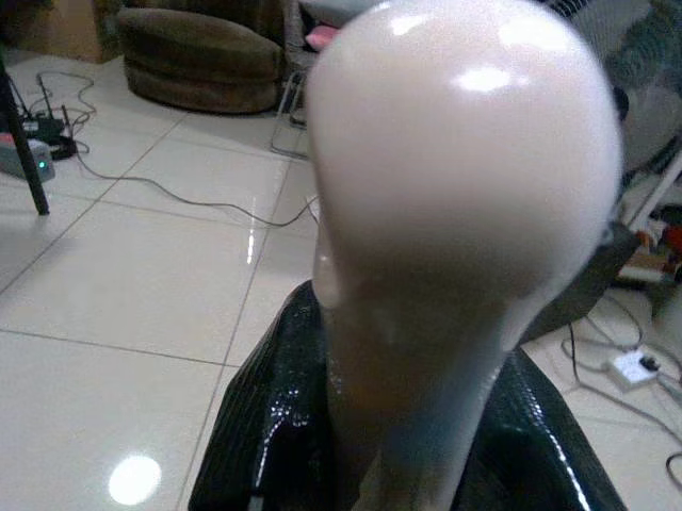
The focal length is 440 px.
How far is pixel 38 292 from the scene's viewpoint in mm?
909

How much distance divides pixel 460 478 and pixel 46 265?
113.9cm

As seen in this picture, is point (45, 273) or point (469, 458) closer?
point (469, 458)

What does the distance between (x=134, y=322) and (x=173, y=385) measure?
0.179 meters

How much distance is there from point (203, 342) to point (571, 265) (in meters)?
0.907

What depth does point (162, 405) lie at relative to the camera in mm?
780

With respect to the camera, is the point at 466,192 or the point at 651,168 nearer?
the point at 466,192

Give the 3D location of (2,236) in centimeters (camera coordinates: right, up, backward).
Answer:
(-80.3, 4.3, -100.9)

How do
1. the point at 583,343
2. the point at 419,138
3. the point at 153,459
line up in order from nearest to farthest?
the point at 419,138, the point at 153,459, the point at 583,343

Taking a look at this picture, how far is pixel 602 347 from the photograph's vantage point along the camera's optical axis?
1.088 metres

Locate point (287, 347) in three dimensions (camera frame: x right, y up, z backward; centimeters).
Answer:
(-0.8, -1.3, -6.2)

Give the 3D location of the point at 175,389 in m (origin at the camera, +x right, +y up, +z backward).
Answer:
(-0.317, -0.251, -0.807)

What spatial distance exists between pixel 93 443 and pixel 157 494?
0.465 ft

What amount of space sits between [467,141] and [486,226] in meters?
0.011

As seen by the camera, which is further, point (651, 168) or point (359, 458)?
point (651, 168)

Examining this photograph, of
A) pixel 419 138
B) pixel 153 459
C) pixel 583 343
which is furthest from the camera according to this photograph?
pixel 583 343

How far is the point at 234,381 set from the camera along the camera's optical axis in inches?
3.00

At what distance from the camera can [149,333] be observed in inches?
34.75

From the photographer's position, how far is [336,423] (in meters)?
0.060

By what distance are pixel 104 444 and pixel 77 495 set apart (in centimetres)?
8.0

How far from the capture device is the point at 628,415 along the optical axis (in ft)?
3.063

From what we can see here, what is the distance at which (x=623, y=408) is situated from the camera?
0.948m

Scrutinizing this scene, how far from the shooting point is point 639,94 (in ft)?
2.580
